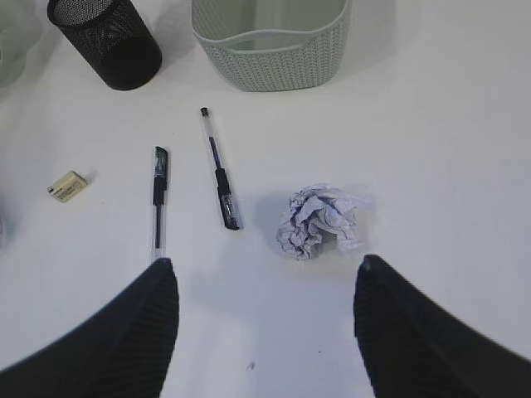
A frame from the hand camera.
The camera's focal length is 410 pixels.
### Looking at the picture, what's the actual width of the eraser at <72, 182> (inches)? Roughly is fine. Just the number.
1

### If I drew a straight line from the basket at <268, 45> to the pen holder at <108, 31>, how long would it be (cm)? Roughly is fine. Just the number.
18

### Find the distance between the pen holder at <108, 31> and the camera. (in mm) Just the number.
420

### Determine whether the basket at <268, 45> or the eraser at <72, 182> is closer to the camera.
basket

